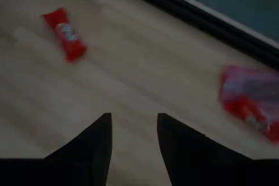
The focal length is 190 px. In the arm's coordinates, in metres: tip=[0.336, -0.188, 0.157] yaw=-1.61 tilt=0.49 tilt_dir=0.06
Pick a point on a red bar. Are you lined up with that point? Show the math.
Red bar: pixel (276, 131)
Going straight down, the gripper lands at: (132, 115)
Gap right in the picture ≈ 0.198 m
Gap up in the picture ≈ -0.022 m
Picture right, in the arm's axes = (cos(yaw), sin(yaw)) = (cos(-1.61), sin(-1.61)) = (-0.039, -0.999)
Picture up, in the arm's axes = (-sin(yaw), cos(yaw)) = (0.999, -0.039)
Move = gap right * picture right + gap up * picture up = 0.198 * (-0.039, -0.999) + (-0.022) * (0.999, -0.039) = (-0.030, -0.197) m
New position = tip + move = (0.336, -0.188) + (-0.030, -0.197) = (0.306, -0.385) m
Distance to move = sqrt((-0.030)^2 + (-0.197)^2) = 0.199 m
Lined up (within 0.02 m)? 0.199 >= 0.02, so no
